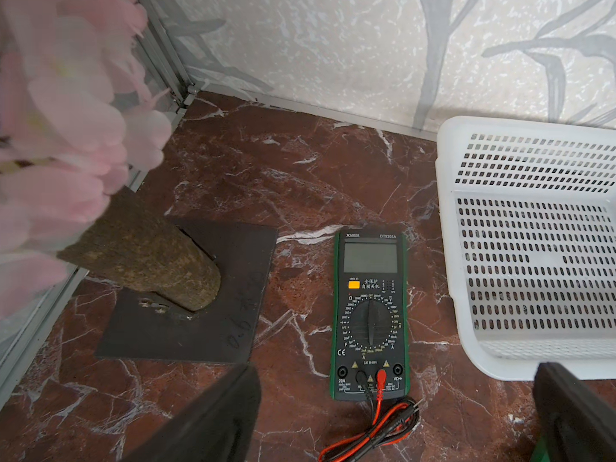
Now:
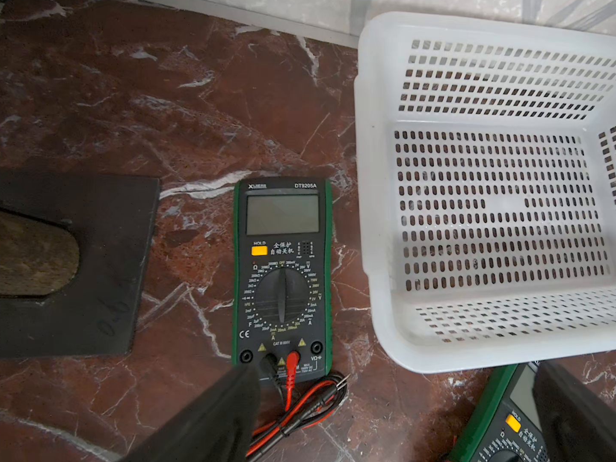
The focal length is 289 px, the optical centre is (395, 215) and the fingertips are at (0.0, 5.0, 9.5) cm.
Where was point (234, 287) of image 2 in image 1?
[332, 314]
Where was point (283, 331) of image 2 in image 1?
[371, 352]
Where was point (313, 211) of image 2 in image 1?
[393, 256]
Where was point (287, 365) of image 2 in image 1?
[377, 381]
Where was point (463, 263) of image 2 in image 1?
[514, 308]
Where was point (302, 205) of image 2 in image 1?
[385, 251]
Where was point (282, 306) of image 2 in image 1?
[371, 331]
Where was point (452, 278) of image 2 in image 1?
[506, 321]
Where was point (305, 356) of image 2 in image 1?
[389, 375]
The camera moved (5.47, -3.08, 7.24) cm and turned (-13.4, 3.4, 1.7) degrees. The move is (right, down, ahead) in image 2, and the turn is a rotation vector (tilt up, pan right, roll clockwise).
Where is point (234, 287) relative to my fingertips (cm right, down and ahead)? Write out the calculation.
Same point in image 1: (332, 314)
Lens distortion: small
With the camera's turn undone = (332, 314) rotated by (13.4, -3.4, -1.7) degrees = (319, 246)
Parallax in x = 319 − 234 = 85 px
Pixels from centre = 319 − 395 = -76 px
Depth = (focal length × move right − pixels from centre × move ahead) ÷ parallax = (289 × 5.47 − (-76) × 7.24) ÷ 85 = (1580.83 − (-550.24)) ÷ 85 = 2131.07 ÷ 85 = 25.1 cm
Right of the camera ≈ -14.1 cm
Down from the camera ≈ 5.9 cm
From the fingertips = (right, down, depth) − fingertips = (-14.1, 5.9, 25.1) − (0.0, 5.0, 9.5) = (-14.1, 0.9, 15.6) cm
If I closed now, would that point be between the fingertips? no
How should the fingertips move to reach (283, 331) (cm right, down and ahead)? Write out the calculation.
Same point in image 1: (371, 352)
Lens distortion: small
With the camera's turn undone = (371, 352) rotated by (13.4, -3.4, -1.7) degrees = (359, 278)
Parallax in x = 359 − 283 = 76 px
Pixels from centre = 359 − 395 = -36 px
Depth = (focal length × move right − pixels from centre × move ahead) ÷ parallax = (289 × 5.47 − (-36) × 7.24) ÷ 76 = (1580.83 − (-260.64)) ÷ 76 = 1841.47 ÷ 76 = 24.2 cm
Right of the camera ≈ -9.4 cm
Down from the camera ≈ 9.1 cm
From the fingertips = (right, down, depth) − fingertips = (-9.4, 9.1, 24.2) − (0.0, 5.0, 9.5) = (-9.4, 4.1, 14.7) cm
If I closed now, would that point be between the fingertips? no
